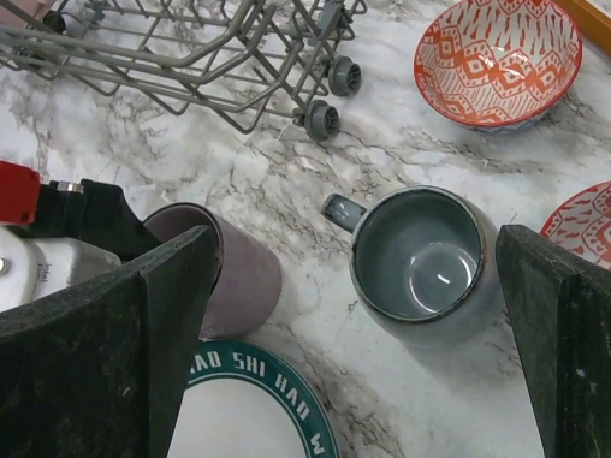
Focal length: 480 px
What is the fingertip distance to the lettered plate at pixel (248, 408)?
About 25.5 cm from the lettered plate at pixel (248, 408).
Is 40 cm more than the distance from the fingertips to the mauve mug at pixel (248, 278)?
Yep
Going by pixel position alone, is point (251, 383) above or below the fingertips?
In the picture, point (251, 383) is below the fingertips.
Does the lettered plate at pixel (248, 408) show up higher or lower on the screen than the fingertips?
The lettered plate at pixel (248, 408) is lower in the photo.
